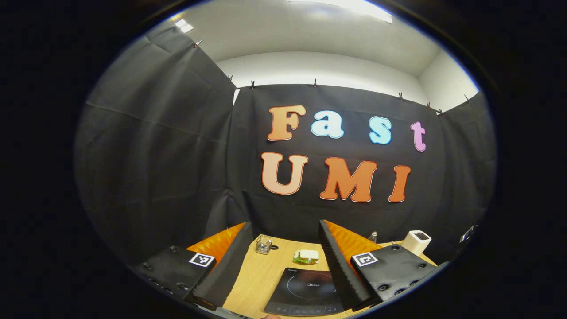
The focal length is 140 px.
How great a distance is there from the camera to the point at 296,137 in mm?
891

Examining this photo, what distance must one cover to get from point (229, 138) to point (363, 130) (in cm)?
93.2

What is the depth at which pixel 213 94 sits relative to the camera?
75.7cm

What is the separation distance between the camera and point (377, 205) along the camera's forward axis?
0.710 metres

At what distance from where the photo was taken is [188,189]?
65.4cm

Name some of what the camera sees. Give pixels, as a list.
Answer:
- Midea-branded induction cooktop (308, 290)

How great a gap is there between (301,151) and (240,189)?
1.740 feet

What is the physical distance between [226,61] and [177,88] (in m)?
1.558

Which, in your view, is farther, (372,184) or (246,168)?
(246,168)

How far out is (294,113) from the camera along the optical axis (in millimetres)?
910

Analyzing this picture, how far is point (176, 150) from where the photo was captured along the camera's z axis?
0.568 m

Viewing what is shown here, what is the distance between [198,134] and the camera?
0.706m

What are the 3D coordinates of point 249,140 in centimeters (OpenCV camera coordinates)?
(-24.2, -15.7, 96.7)

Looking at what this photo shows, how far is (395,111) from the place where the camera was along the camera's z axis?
0.728 metres

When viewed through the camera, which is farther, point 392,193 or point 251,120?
point 251,120

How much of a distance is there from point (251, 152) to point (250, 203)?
409mm

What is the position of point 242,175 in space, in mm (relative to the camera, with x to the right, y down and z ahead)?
(-299, 121, 974)
